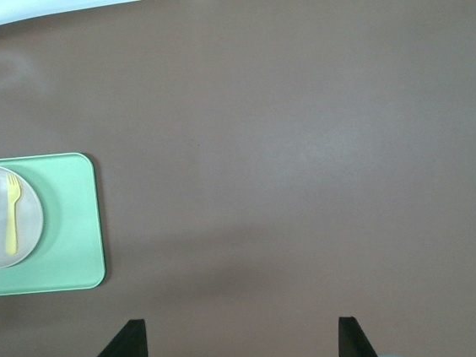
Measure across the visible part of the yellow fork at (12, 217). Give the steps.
Real size ~ 15.5 cm
Edges: (12, 254), (14, 175)
Apparent size = sqrt((14 - 12)**2 + (254 - 175)**2) = 79 px
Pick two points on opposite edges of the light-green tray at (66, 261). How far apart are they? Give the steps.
Real size ~ 26.8 cm
Edges: (38, 156), (49, 291)
Apparent size = sqrt((49 - 38)**2 + (291 - 156)**2) = 135 px
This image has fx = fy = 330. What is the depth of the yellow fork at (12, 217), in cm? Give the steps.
Distance = focal length * real size / apparent size = 330 * 15.5 / 79 = 64.7 cm
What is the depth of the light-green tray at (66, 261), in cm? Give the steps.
Distance = focal length * real size / apparent size = 330 * 26.8 / 135 = 65.5 cm
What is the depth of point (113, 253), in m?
0.64
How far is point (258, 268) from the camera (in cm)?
64.1
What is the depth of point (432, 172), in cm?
62.5
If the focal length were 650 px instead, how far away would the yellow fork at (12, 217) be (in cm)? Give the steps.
Distance = focal length * real size / apparent size = 650 * 15.5 / 79 = 127.5 cm
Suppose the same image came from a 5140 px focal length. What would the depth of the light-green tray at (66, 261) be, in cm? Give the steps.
Distance = focal length * real size / apparent size = 5140 * 26.8 / 135 = 1020.4 cm
